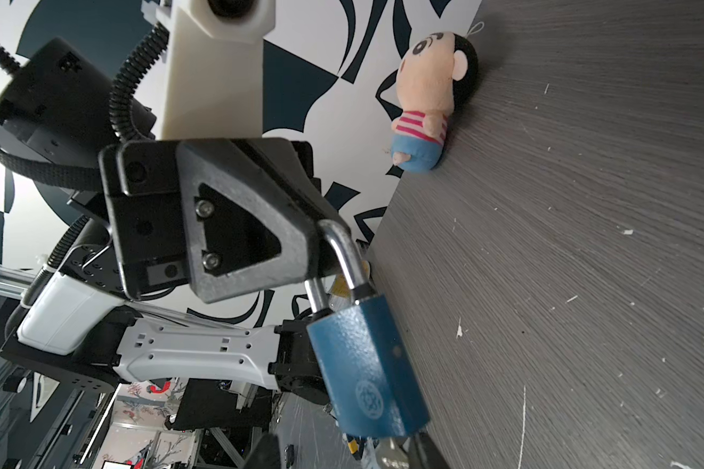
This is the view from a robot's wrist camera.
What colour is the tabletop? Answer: The tabletop is grey.
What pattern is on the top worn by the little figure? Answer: It has pink and white stripes.
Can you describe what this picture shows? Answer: A robot gripper is holding a padlock by its metal loop above a table, with a small plush doll lying nearby and another robot arm in the background.
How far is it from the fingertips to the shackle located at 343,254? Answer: The straight-line distance between the gripper tips and the shackle located at 343,254 is 0.049 m.
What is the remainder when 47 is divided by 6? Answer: The remainder is 5.
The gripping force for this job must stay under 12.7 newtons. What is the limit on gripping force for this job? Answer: The gripping force must stay under 12.7 newtons.
